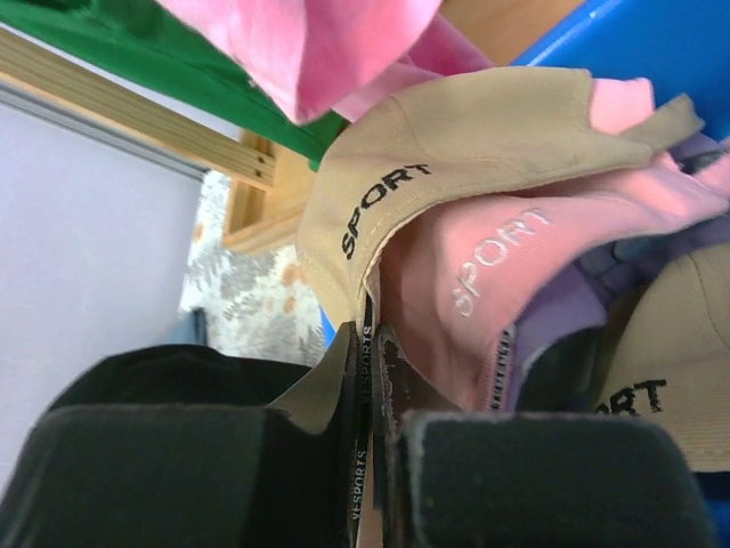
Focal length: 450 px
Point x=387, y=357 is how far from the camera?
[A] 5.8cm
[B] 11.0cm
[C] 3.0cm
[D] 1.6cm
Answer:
B
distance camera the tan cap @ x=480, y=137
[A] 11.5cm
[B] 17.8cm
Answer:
B
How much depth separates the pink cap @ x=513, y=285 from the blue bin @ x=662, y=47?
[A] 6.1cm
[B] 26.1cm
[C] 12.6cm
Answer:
A
